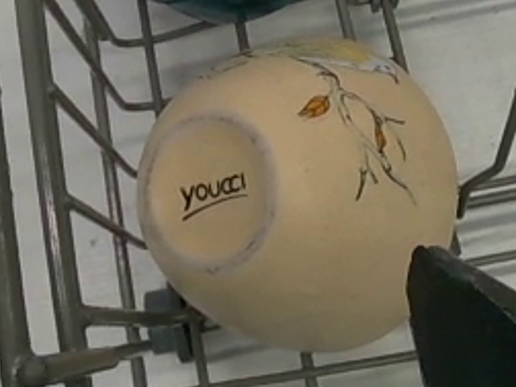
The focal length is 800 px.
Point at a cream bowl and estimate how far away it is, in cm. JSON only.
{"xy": [308, 195], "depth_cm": 22.0}
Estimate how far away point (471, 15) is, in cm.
35.6
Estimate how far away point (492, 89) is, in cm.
34.8
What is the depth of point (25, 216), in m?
0.35
